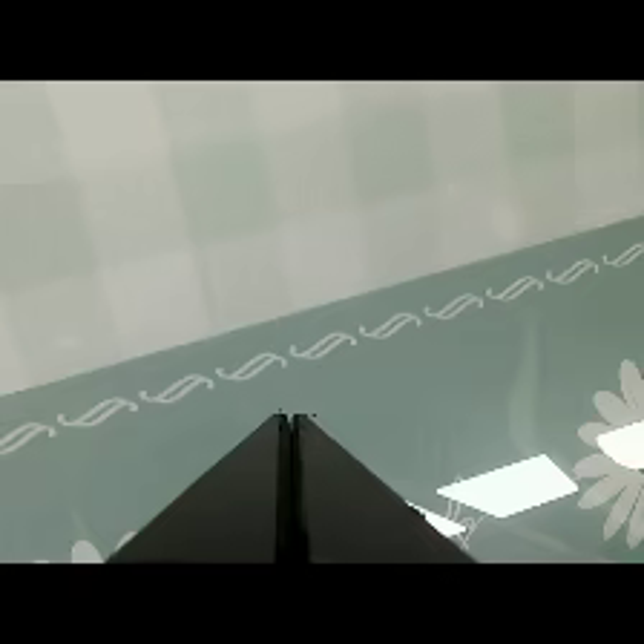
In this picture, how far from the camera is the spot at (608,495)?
0.398 m or so.
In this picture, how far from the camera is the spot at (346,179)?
0.311 m or so.
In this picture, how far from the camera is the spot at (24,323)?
0.281 m or so.
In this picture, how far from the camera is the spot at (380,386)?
0.338 m or so.
